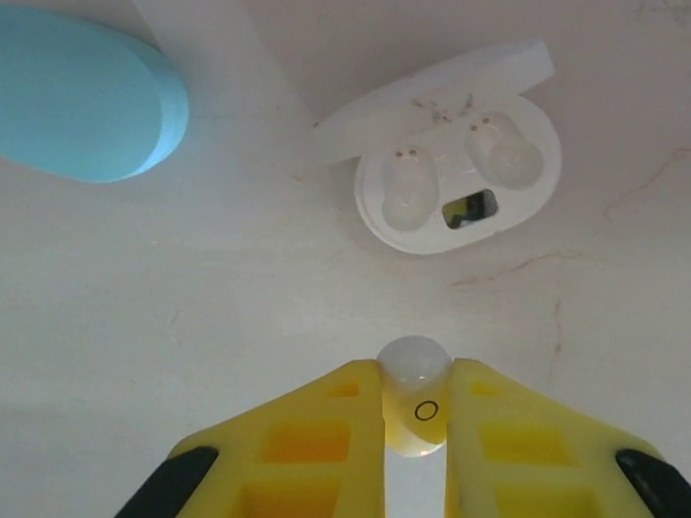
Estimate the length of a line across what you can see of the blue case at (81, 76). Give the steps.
True size: about 4.1 cm
Endpoints: (56, 175), (96, 23)
Apparent size = sqrt((96 - 56)^2 + (175 - 23)^2) = 157 px
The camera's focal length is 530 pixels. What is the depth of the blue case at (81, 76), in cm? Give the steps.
Depth = focal length * true size / apparent size = 530 * 4.1 / 157 = 13.8 cm
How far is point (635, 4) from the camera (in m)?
0.153
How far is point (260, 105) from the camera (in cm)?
16.0
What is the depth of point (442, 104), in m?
0.108
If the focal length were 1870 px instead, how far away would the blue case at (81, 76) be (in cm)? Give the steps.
Depth = focal length * true size / apparent size = 1870 * 4.1 / 157 = 48.8 cm
